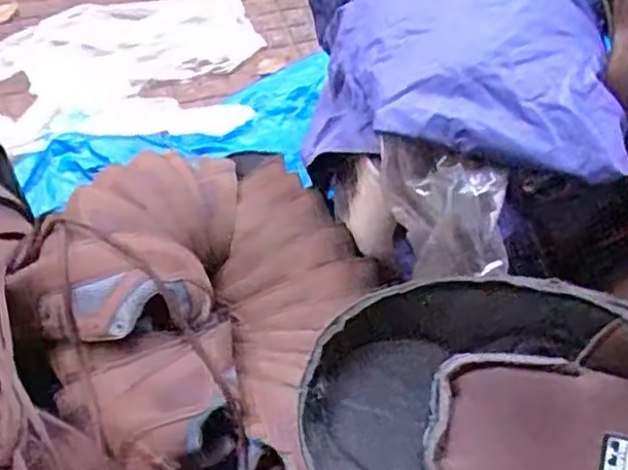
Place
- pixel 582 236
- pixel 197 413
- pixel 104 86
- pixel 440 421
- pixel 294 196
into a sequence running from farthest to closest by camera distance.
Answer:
pixel 104 86, pixel 294 196, pixel 582 236, pixel 197 413, pixel 440 421

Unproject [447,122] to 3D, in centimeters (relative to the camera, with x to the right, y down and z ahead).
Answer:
(11.3, -9.6, 60.5)

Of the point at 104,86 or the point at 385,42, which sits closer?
the point at 385,42

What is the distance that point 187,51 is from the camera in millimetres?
1096

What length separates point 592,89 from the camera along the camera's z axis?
24.45 inches

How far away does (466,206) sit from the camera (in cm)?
60.7

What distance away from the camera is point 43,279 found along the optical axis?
0.629 meters

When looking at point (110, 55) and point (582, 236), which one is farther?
point (110, 55)

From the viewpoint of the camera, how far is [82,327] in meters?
0.607

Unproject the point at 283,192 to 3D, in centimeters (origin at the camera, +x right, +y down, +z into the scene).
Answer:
(-3.3, -4.6, 77.1)

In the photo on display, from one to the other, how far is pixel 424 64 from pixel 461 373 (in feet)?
1.138

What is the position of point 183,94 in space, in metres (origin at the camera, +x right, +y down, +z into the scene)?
(-0.198, -0.214, 1.065)

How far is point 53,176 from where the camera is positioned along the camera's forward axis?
0.960m

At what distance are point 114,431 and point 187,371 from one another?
0.254ft

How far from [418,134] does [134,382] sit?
0.322m

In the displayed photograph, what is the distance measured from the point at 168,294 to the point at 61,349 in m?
0.116

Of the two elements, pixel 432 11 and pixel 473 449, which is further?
pixel 432 11

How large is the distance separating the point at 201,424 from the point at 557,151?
15.18 inches

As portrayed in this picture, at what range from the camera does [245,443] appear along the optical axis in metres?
0.633

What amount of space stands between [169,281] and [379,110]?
0.237 metres

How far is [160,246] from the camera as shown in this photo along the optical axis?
25.32 inches

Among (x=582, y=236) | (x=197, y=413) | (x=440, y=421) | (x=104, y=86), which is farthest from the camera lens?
(x=104, y=86)

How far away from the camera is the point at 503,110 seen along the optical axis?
61.4 centimetres
